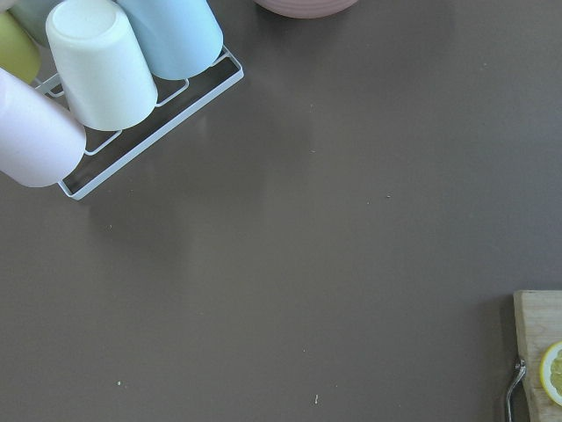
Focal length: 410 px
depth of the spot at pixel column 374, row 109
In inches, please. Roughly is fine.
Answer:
17 inches.
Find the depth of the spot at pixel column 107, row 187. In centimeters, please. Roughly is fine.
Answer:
43 centimeters.
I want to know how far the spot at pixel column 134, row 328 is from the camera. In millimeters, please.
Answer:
395 millimeters.
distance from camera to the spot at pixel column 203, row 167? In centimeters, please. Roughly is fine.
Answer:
43 centimeters.
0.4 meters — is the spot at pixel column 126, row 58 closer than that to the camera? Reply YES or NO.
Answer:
YES.
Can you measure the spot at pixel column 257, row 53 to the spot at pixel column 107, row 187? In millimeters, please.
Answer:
218 millimeters.
